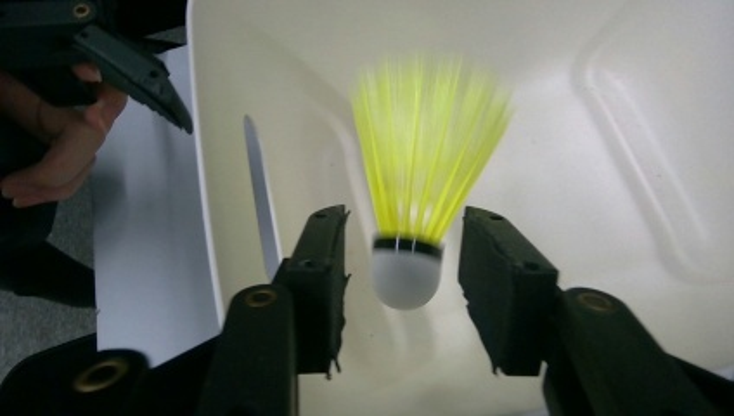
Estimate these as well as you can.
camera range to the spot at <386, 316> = 23.7 cm
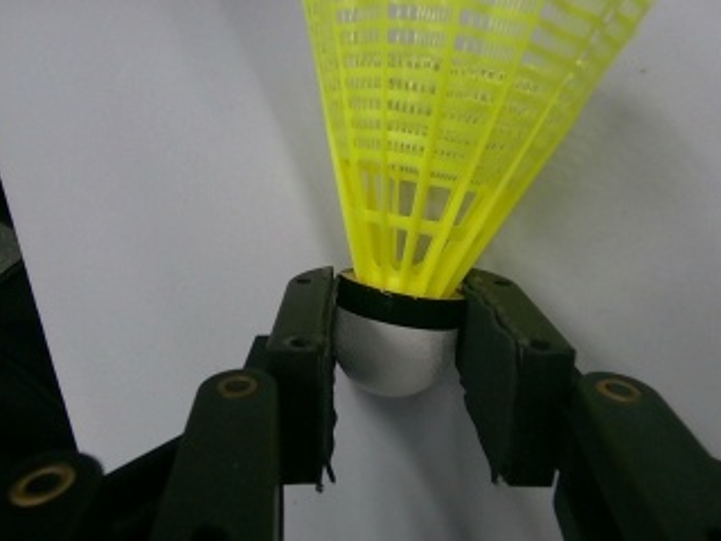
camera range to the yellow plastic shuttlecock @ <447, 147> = 7.0 cm
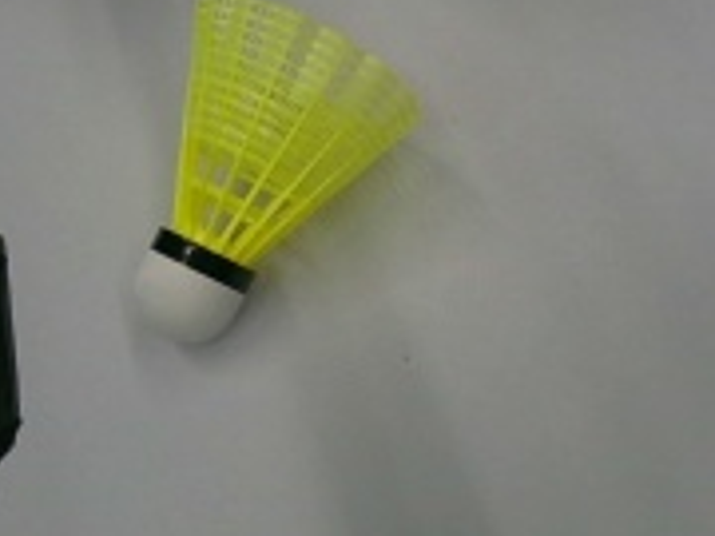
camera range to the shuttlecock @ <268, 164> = 20.0 cm
